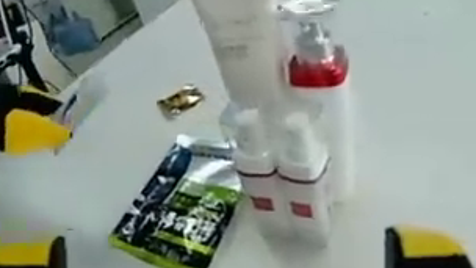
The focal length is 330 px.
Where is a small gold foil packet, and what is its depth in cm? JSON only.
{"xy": [182, 97], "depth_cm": 48.5}
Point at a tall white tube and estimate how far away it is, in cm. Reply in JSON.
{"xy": [241, 46], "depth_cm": 21.9}
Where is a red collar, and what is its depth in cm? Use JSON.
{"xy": [318, 72], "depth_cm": 19.8}
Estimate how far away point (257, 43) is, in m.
0.214
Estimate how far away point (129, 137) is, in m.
0.437
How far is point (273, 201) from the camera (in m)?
0.211
